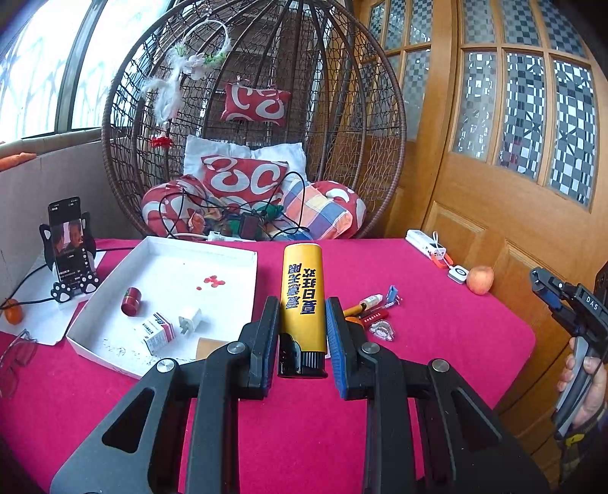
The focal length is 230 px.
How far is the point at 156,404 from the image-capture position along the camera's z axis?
48mm

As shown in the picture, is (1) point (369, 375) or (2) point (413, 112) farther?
(2) point (413, 112)

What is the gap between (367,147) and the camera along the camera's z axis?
86.8cm

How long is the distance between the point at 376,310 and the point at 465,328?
0.220 metres

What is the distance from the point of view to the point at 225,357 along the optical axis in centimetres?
7.5

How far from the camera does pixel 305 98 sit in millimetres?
986

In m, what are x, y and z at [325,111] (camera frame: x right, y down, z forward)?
(0.116, -0.638, 0.948)

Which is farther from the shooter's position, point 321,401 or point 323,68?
point 323,68

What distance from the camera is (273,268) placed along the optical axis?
0.496m

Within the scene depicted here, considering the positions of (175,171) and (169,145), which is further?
(175,171)

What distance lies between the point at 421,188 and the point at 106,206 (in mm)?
1190

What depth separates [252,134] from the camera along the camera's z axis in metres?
1.052

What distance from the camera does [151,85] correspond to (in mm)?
491

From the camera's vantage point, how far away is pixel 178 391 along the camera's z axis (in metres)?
0.061

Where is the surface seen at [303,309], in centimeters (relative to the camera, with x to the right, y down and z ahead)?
(0.1, 2.9, 11.3)

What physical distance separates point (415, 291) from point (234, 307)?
1.315 ft

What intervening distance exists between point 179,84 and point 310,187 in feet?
1.904
